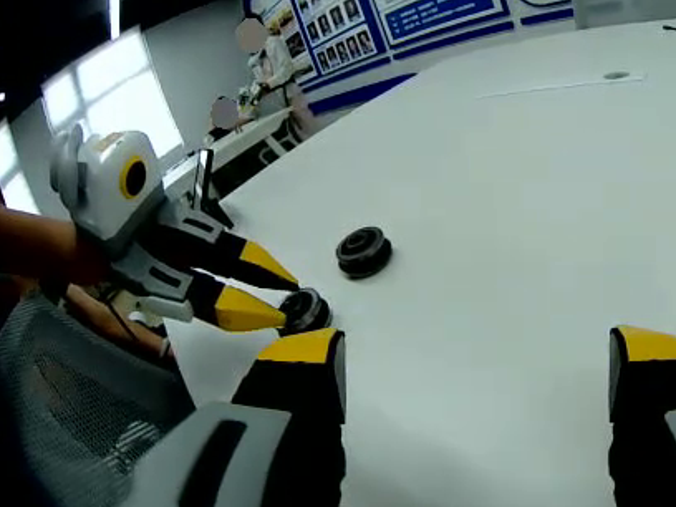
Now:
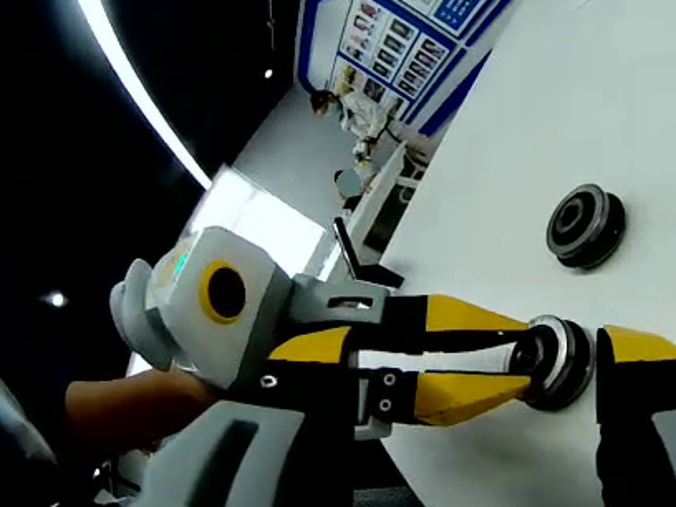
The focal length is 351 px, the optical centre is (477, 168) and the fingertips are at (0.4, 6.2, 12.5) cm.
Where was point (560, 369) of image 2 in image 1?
[306, 318]
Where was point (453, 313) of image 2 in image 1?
[259, 256]
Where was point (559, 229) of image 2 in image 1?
[347, 244]
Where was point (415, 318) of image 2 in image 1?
[234, 250]
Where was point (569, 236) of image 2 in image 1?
[349, 251]
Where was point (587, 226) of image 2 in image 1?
[362, 251]
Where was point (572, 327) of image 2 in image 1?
[322, 301]
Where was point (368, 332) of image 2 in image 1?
[202, 246]
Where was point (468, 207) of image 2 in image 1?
[305, 199]
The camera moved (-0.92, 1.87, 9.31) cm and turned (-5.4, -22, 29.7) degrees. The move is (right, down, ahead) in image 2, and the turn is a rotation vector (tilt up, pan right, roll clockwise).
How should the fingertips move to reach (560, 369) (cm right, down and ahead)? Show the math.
Same point in image 1: (306, 318)
Lens distortion: too large to triangulate
Depth by eye ≈ 11.9 cm
Right of the camera ≈ 3.3 cm
Down from the camera ≈ 7.9 cm
From the fingertips = (right, down, depth) - fingertips = (3.3, 7.9, 11.9) - (0.4, 6.2, 12.5) = (2.9, 1.7, -0.6) cm
Would the fingertips close on that exact spot? maybe
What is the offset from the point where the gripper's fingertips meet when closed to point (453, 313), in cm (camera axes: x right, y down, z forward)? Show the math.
Same point in image 1: (259, 256)
Lens distortion: too large to triangulate
Depth by eye ≈ 14.9 cm
Right of the camera ≈ -1.1 cm
Down from the camera ≈ 6.6 cm
From the fingertips = (right, down, depth) - fingertips = (-1.1, 6.6, 14.9) - (0.4, 6.2, 12.5) = (-1.5, 0.4, 2.4) cm
Would the fingertips close on that exact spot? no
